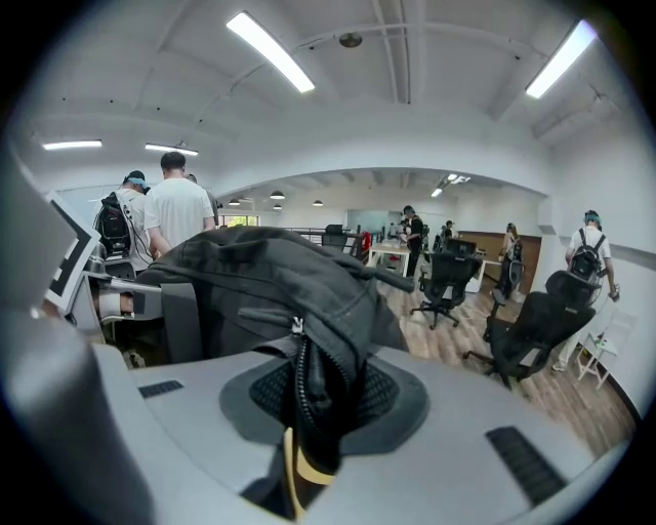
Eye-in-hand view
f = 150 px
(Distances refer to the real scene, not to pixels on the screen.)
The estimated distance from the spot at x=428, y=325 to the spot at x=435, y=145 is 9.5 feet.
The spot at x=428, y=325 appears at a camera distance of 5.9 feet.
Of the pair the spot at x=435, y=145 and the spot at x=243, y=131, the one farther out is the spot at x=243, y=131.
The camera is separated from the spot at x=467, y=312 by 6.6 feet.
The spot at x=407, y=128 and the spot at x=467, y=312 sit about 11.0 feet from each other.
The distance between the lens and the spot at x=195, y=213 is 2.8 feet.
